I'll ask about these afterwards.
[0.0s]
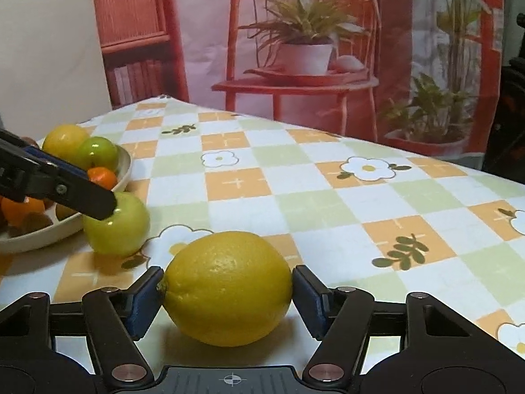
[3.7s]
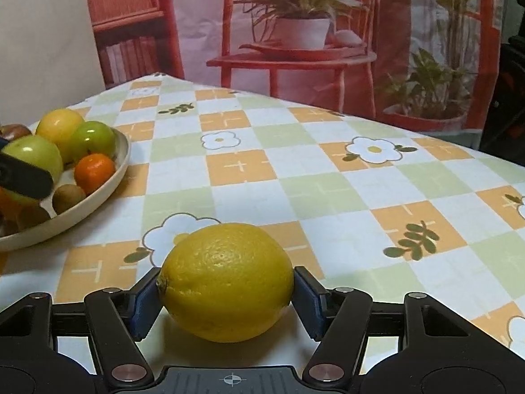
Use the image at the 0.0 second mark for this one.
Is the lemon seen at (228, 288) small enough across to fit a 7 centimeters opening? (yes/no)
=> Yes.
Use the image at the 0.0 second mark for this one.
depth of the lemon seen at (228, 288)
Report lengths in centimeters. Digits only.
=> 11.4
